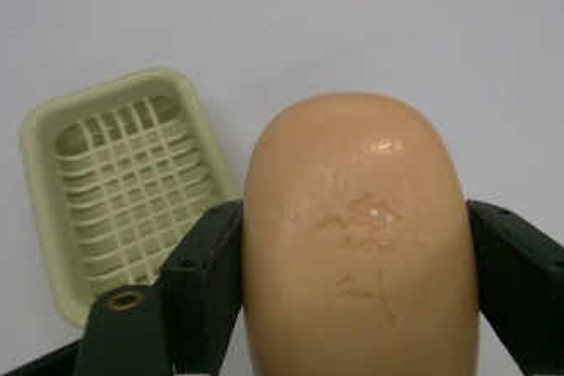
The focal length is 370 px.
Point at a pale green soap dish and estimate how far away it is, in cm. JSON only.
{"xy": [129, 170], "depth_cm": 18.8}
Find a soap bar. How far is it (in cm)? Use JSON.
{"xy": [359, 279], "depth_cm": 7.5}
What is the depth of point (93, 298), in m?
0.158
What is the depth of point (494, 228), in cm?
8.1
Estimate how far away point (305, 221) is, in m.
0.079
